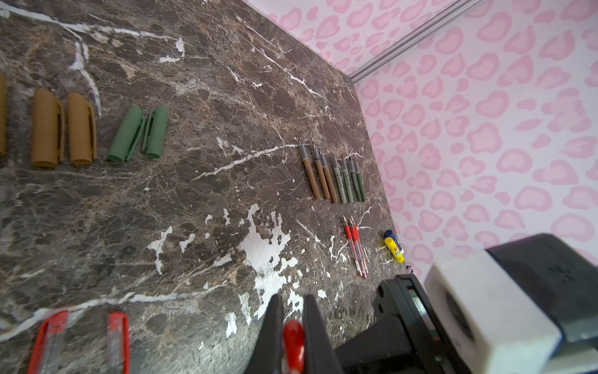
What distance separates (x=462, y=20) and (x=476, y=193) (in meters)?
0.504

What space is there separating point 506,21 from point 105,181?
3.178 feet

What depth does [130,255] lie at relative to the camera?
7.51 inches

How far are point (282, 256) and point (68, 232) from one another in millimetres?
237

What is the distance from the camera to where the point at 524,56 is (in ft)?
1.882

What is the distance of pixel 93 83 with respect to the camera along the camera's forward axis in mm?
202

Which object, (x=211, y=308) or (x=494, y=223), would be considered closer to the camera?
(x=211, y=308)

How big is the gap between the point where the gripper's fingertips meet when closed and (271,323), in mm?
22

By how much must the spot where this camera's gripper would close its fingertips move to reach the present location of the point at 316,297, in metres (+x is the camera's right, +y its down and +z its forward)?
(0.042, 0.130, 0.267)

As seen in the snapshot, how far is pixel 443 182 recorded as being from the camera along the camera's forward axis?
0.719 m

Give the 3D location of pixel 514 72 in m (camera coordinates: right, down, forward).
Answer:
(0.627, -0.300, 0.590)

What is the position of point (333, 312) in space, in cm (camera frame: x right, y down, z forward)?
(7.6, 21.7, 38.6)

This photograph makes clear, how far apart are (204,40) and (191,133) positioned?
0.155m

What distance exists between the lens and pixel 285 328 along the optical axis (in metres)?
0.078

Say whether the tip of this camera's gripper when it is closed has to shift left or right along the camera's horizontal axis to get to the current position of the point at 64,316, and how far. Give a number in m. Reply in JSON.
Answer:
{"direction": "left", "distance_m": 0.164}

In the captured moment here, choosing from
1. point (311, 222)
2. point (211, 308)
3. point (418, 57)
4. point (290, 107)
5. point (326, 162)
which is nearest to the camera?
point (211, 308)

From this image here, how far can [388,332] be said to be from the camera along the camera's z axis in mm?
132

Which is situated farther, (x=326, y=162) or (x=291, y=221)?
(x=326, y=162)

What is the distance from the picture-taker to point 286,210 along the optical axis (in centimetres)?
35.7

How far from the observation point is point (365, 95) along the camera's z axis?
2.799ft

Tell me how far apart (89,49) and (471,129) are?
89.1cm

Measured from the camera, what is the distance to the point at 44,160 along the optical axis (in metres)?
0.158

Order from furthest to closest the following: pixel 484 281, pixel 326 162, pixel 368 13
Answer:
pixel 368 13 > pixel 326 162 > pixel 484 281

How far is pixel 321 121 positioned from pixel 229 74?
0.271m

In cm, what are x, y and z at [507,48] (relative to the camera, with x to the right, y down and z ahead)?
(61.0, -36.6, 59.2)

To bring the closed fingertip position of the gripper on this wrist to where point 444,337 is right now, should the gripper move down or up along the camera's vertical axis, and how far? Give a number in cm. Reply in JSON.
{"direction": "down", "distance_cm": 3.5}

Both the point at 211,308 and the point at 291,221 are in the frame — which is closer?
the point at 211,308
